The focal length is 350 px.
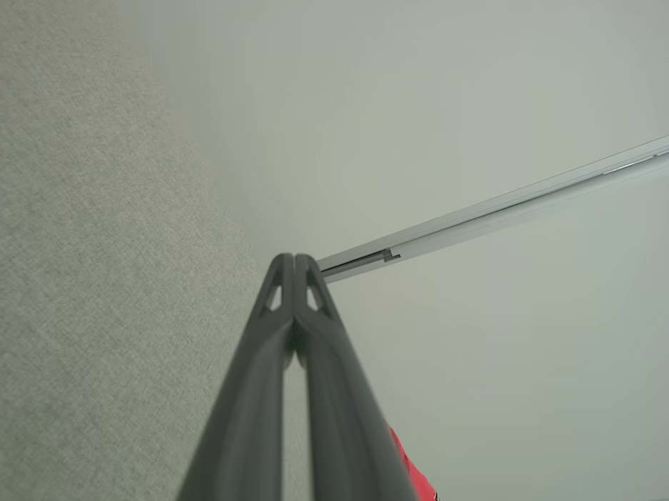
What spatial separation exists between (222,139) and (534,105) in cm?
57.8

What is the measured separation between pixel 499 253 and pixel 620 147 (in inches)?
10.81

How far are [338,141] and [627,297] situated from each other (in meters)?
0.647

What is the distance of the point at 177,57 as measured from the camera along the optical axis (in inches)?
24.08

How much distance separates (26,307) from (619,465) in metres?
1.262

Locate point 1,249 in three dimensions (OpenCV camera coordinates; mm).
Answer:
(-154, 0, 145)

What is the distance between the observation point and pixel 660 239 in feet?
2.208

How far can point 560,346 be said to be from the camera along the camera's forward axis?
2.577 ft

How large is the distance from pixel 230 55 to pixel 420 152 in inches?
15.59

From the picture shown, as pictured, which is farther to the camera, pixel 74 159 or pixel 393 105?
pixel 393 105

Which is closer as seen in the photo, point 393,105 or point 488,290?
point 393,105

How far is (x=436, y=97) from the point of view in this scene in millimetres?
636

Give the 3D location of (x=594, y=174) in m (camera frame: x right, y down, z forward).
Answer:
(0.482, -0.143, 0.681)

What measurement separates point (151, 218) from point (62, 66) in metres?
0.121

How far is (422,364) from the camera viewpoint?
2.884ft

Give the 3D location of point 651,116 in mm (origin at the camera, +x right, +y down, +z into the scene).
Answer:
(532, -225, 608)

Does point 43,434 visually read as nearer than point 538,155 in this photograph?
Yes

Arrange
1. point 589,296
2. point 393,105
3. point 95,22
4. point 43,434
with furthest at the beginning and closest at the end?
1. point 589,296
2. point 393,105
3. point 95,22
4. point 43,434

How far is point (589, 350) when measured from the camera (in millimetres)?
781

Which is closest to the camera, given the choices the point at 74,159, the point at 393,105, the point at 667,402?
the point at 74,159

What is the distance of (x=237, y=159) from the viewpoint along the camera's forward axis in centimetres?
69.5

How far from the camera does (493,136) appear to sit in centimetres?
66.2

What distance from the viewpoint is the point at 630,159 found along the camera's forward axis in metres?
0.637
